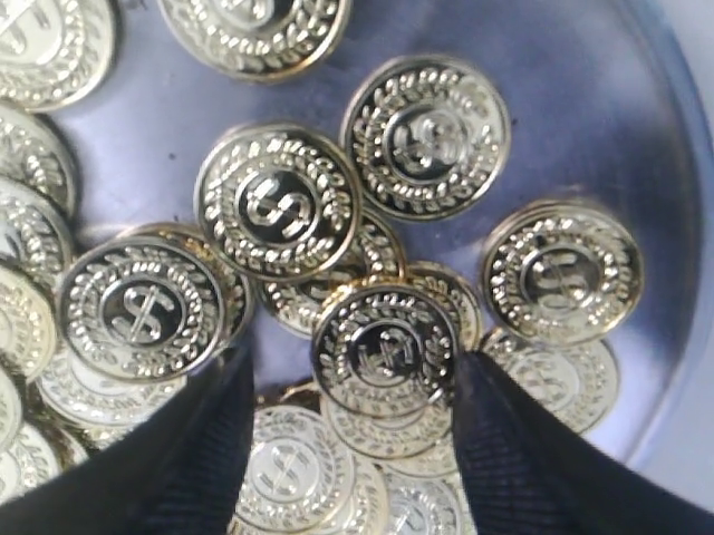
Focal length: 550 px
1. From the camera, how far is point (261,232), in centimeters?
Point (261,232) sits about 11.6 centimeters away.
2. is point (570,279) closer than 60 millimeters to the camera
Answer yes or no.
no
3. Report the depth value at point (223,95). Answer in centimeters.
It's roughly 10.7 centimeters from the lens.
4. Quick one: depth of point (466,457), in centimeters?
It's roughly 10.8 centimeters from the lens.
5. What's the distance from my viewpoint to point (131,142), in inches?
It's roughly 4.3 inches from the lens.
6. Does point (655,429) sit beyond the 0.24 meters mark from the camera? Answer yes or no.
no
